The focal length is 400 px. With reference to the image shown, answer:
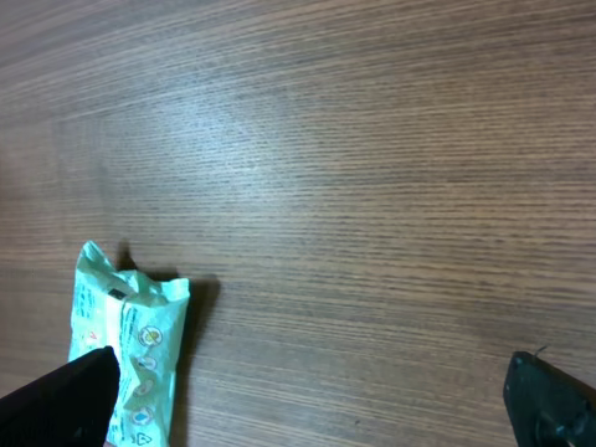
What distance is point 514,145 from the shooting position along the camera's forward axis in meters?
0.165

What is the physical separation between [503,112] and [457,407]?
0.442 feet

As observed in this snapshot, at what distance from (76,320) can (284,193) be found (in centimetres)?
14.8

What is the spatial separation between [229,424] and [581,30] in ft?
0.853

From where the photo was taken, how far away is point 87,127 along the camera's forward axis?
0.854 ft

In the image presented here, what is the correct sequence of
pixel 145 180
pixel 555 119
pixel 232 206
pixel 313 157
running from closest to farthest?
pixel 555 119
pixel 313 157
pixel 232 206
pixel 145 180

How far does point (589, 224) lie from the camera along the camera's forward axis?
6.18 inches

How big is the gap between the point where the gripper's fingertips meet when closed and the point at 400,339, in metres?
0.110

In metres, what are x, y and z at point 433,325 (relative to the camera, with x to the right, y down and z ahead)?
(0.063, 0.048, 0.185)

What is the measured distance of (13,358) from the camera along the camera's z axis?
0.314m

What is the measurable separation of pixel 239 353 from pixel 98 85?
0.608ft

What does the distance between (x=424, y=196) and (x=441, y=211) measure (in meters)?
0.010

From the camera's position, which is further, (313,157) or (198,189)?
(198,189)

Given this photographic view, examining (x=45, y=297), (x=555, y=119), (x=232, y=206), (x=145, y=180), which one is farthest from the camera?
(x=45, y=297)

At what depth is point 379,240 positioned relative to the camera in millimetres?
192

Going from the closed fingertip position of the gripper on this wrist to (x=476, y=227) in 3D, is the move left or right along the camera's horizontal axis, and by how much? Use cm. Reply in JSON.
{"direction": "right", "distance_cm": 7.5}

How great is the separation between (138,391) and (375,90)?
0.206 meters

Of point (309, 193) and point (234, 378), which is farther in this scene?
point (234, 378)

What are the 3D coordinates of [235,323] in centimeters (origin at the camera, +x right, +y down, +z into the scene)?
(-3.5, 5.6, 22.9)

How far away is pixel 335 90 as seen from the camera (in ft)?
0.635

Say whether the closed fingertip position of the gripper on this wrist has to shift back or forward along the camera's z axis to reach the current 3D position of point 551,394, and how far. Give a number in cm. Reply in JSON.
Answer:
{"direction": "back", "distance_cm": 2.0}

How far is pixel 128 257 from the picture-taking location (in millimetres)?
256

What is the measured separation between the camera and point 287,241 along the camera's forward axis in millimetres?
211

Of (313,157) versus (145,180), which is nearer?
(313,157)

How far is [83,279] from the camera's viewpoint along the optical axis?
0.757 feet

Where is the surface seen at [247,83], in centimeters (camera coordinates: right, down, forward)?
(-2.6, -7.3, 21.2)

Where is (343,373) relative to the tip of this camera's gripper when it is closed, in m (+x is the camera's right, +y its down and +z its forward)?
(0.020, 0.042, 0.110)
